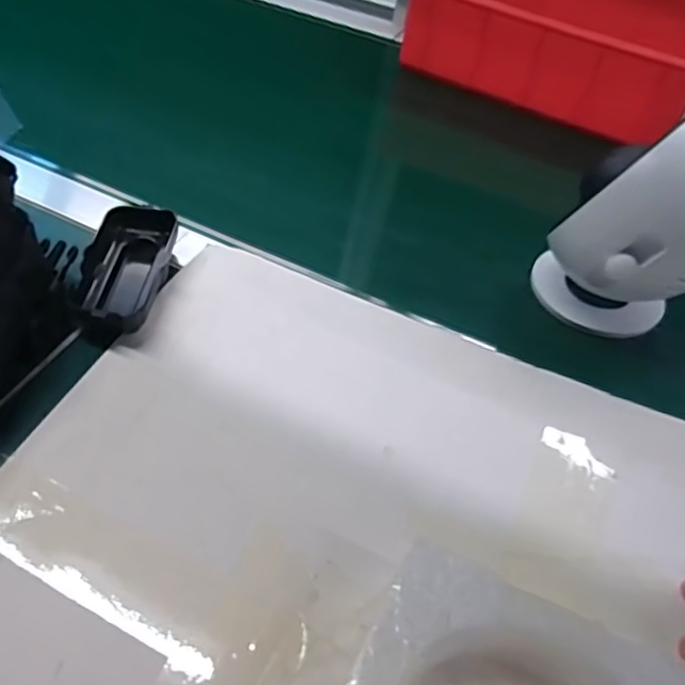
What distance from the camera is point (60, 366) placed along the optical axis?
381 millimetres

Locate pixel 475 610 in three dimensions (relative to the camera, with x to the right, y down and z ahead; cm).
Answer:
(5.7, 11.7, 27.5)

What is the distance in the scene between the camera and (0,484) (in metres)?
0.319

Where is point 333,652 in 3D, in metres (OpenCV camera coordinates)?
(-0.004, 0.144, 0.285)

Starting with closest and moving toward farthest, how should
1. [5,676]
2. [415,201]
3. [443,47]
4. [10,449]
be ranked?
[5,676] < [10,449] < [443,47] < [415,201]

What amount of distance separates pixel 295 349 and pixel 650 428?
0.221m

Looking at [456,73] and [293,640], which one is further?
[456,73]

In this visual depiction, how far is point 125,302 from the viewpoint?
1.360 ft

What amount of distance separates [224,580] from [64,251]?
0.258 metres

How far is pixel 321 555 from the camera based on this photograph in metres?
0.322

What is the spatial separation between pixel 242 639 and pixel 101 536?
0.090 metres

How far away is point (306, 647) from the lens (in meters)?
0.287

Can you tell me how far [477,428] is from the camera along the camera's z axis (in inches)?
15.57

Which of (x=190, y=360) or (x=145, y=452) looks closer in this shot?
(x=145, y=452)

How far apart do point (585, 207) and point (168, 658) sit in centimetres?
34.7

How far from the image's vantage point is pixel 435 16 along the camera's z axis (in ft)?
2.117

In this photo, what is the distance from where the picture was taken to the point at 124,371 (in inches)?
15.07

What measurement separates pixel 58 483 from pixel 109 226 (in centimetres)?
19.7

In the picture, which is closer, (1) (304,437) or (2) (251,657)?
(2) (251,657)

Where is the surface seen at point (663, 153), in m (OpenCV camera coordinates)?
(0.177, -0.104, 0.390)

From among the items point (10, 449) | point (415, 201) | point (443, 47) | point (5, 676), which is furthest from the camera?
point (415, 201)

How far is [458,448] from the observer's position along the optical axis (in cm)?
38.3

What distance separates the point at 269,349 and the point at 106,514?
14.8 centimetres
